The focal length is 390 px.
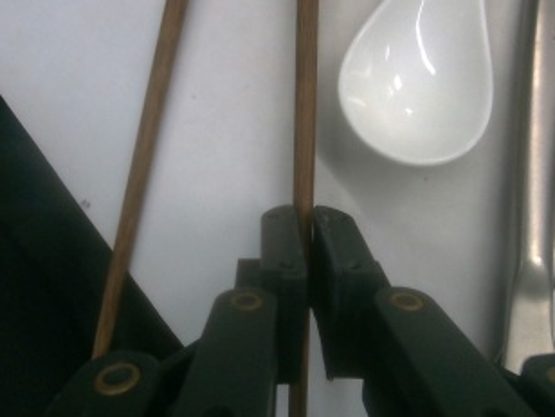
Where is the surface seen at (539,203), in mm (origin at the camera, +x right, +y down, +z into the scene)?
(75, -2, 114)

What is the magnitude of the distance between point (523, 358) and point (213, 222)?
0.098 meters

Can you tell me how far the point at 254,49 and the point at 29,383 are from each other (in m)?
0.133

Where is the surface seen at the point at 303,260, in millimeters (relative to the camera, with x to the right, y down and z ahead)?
(5, 10, 77)

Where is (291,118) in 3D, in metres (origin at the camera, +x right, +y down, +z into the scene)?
(0.004, -0.029, 0.126)

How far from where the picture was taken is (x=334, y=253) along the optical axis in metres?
0.078

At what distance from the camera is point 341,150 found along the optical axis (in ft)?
0.409

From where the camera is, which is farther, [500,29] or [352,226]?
[500,29]

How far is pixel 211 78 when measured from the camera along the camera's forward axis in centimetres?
12.7

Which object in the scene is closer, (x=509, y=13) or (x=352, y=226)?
(x=352, y=226)

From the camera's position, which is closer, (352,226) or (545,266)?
(352,226)

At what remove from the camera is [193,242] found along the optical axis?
12.4 centimetres

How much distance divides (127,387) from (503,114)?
127mm

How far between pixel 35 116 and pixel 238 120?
68 millimetres

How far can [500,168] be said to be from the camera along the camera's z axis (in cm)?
12.3

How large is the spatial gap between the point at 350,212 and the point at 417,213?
0.021 metres

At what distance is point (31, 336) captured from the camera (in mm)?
130

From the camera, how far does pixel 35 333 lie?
0.130 meters

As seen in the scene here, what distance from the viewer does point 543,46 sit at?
4.70 inches

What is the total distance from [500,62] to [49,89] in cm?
14.7

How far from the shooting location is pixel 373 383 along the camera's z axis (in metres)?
0.068
